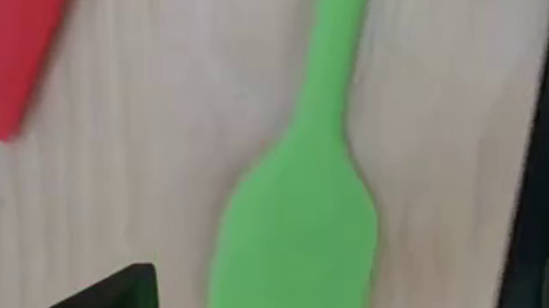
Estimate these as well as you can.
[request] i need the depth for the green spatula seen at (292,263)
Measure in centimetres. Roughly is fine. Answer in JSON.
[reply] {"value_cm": 13}
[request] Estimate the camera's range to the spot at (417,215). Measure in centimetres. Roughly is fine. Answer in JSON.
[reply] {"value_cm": 12}
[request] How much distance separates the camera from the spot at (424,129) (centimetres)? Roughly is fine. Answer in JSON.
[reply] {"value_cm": 12}
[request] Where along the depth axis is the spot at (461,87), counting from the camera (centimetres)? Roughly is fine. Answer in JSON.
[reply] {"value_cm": 12}
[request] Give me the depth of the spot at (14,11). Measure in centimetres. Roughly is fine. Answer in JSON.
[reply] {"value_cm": 14}
